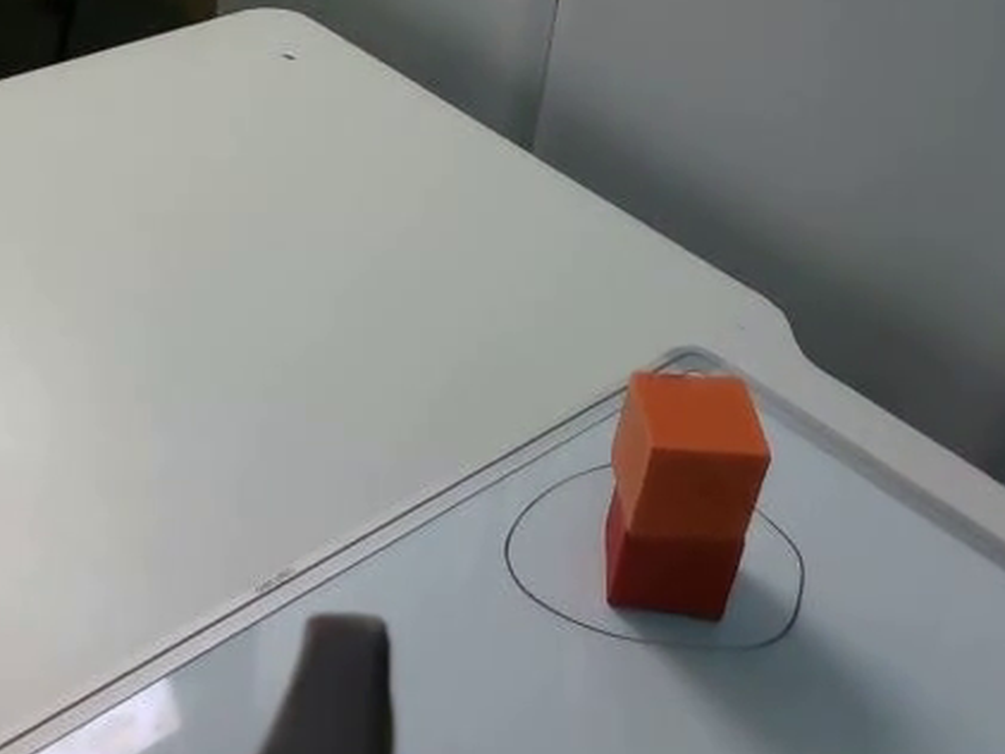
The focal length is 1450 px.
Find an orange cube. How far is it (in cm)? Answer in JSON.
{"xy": [691, 445], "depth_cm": 58.8}
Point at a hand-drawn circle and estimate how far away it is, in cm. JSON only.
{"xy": [552, 549], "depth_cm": 67.8}
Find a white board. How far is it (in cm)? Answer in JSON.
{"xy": [891, 724], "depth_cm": 61.2}
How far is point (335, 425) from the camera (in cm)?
74.7
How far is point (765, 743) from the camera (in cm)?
60.0
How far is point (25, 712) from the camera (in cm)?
59.6
